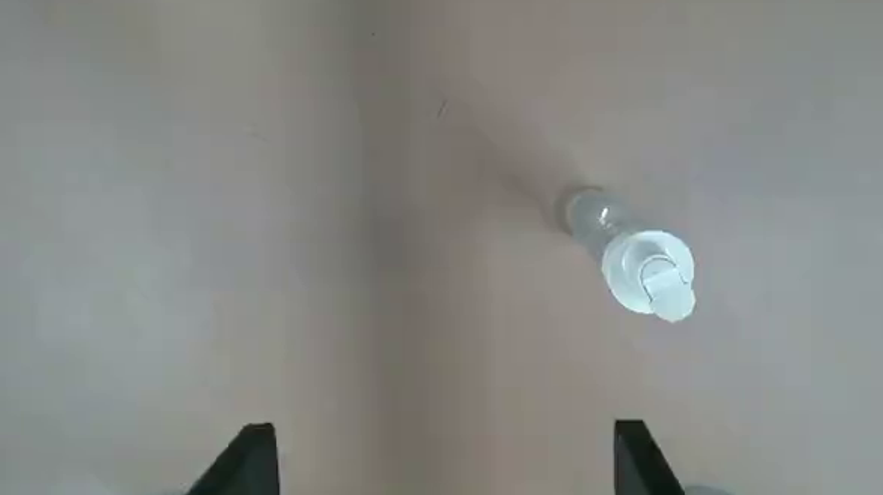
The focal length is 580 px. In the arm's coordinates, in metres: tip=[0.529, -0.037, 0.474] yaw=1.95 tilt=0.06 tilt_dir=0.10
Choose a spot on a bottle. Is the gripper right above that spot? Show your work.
Bottle: at (646, 263)
Where the gripper would land: (482, 197)
Gap right in the image ≈ 0.110 m
Gap up in the image ≈ -0.011 m
Image right, in the arm's axes = (cos(yaw), sin(yaw)) = (cos(1.95), sin(1.95)) = (-0.370, 0.929)
Image up, in the arm's axes = (-sin(yaw), cos(yaw)) = (-0.929, -0.370)
Move = gap right · image right + gap up · image up = 0.110 · (-0.370, 0.929) + (-0.011) · (-0.929, -0.370) = (-0.030, 0.106) m
Target = tip + move = (0.529, -0.037) + (-0.030, 0.106) = (0.499, 0.069) m
Distance to move = √((-0.030)² + 0.106²) = 0.110 m
Lined up (within 0.02 m)? 0.110 ≥ 0.02, so no
